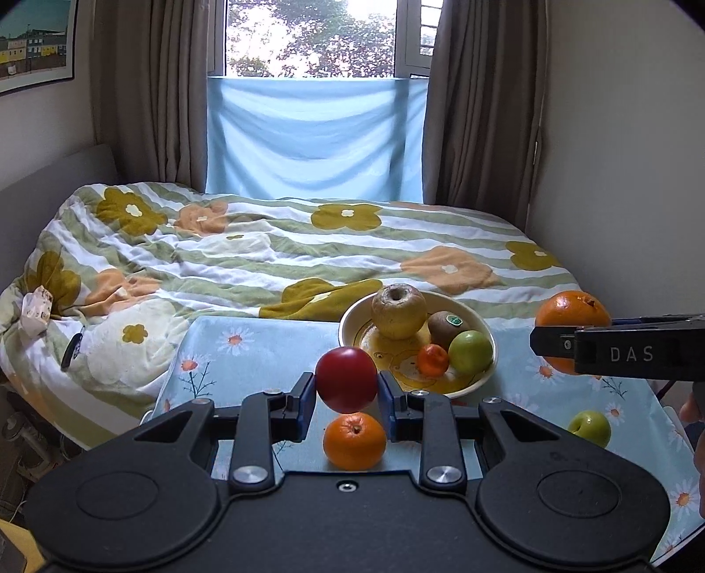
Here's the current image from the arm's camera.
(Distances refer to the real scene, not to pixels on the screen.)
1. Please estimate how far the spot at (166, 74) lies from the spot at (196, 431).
Close to 66.8 in.
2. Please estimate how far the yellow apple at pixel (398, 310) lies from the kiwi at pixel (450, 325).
Close to 2.8 in.
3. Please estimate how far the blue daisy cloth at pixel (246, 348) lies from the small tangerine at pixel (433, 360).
Close to 9.3 in.
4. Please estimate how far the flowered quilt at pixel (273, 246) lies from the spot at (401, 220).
Close to 19.4 in.
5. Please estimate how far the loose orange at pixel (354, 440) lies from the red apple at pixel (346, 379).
Close to 6.3 in.
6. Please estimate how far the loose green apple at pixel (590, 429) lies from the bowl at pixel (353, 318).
Close to 12.9 in.
